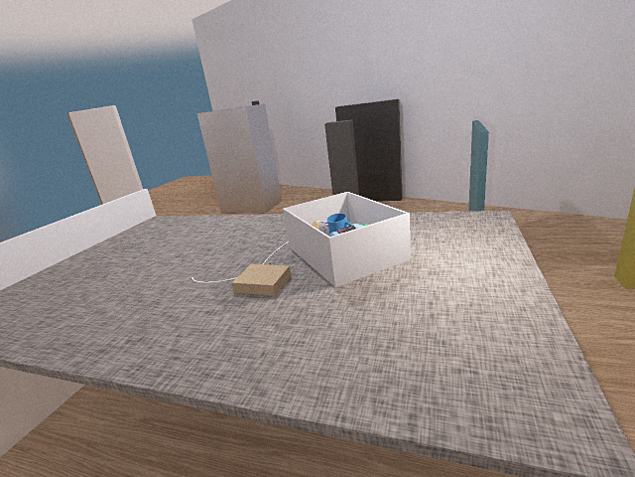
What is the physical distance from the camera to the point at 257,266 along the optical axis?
1213 millimetres

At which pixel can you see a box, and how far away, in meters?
(262, 279), 1.120 meters

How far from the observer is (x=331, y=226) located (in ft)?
4.19

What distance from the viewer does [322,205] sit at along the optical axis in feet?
4.71

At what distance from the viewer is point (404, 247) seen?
1.17m

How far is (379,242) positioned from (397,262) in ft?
0.38

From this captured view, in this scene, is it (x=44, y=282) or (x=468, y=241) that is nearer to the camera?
(x=468, y=241)

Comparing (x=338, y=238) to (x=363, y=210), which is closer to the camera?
(x=338, y=238)

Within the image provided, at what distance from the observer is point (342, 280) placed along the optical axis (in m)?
1.10

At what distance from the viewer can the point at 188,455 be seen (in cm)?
131.1

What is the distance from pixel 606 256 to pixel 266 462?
2.38m

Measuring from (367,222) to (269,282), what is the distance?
502 mm

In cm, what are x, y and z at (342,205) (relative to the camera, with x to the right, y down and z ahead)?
(10.8, -14.2, 147.9)

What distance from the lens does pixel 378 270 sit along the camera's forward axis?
1.15m

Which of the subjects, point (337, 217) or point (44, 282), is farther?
point (44, 282)

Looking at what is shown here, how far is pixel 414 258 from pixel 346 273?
269mm

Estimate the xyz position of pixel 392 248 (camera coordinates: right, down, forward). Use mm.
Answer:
(250, 35, 1150)

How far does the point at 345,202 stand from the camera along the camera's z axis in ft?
4.86
